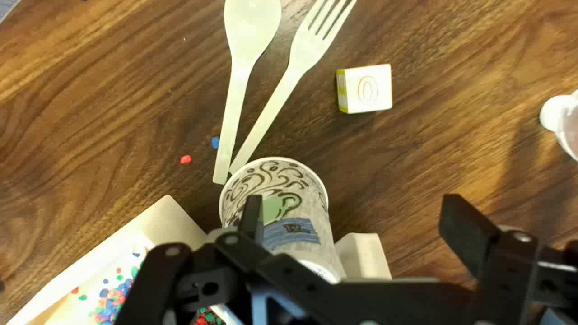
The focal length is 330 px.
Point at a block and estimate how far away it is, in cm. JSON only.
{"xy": [368, 90], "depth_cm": 21.7}
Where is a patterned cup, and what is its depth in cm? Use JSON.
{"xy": [300, 212], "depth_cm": 19.1}
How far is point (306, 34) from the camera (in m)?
0.227
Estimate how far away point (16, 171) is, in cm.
24.7
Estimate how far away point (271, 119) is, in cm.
24.6
